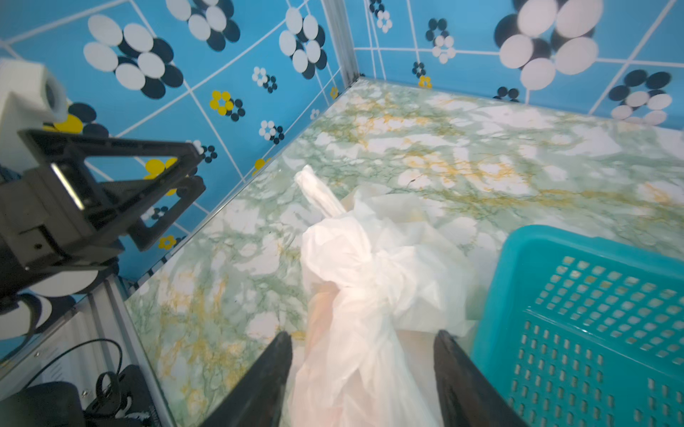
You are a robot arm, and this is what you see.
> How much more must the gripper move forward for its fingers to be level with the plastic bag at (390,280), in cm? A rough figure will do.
7 centimetres.
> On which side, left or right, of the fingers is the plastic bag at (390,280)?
Right.
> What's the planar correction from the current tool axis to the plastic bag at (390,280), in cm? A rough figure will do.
Right 2 centimetres, down 4 centimetres.
